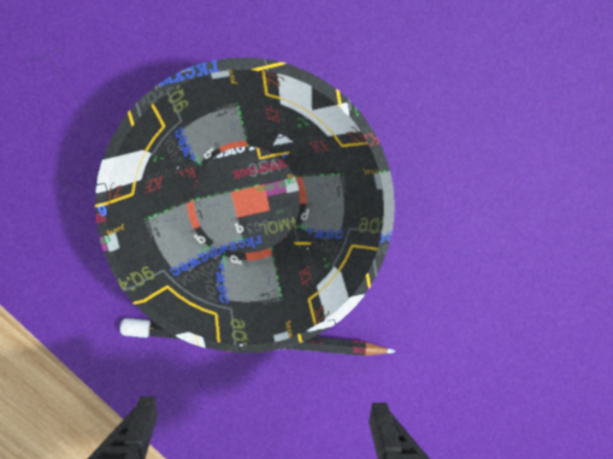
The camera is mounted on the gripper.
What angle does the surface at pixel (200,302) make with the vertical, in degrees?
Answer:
34
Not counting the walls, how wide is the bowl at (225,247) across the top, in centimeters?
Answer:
9.0
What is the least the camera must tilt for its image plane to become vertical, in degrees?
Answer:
76
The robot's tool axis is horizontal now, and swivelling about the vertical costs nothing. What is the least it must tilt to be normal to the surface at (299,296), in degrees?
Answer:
34
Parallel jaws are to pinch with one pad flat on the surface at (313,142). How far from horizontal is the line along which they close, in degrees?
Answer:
36
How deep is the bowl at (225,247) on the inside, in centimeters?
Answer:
3.5
